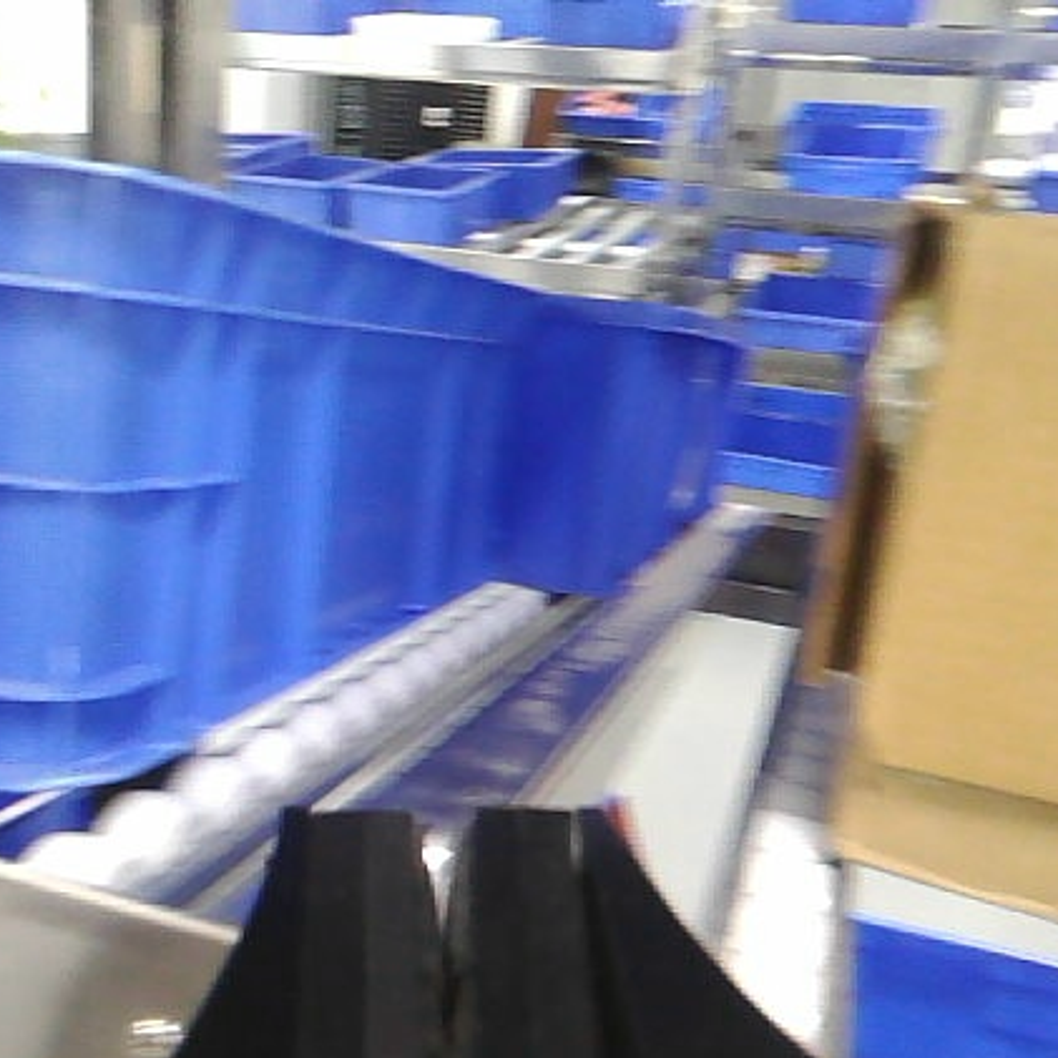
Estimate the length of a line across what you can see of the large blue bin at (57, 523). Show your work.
True span ≈ 16.1 cm
Opposite edges: (31, 785), (93, 167)
Span in pixels = √((93 - 31)² + (785 - 167)²) = 621 px
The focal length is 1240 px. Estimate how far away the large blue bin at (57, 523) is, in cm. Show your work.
Depth = focal length · true span / span in pixels = 1240 · 16.1 / 621 = 32.1 cm
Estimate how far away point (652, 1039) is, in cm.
7.9
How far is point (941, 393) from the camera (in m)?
0.35
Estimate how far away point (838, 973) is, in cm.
33.1
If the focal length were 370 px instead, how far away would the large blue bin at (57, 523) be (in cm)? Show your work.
Depth = focal length · true span / span in pixels = 370 · 16.1 / 621 = 9.6 cm
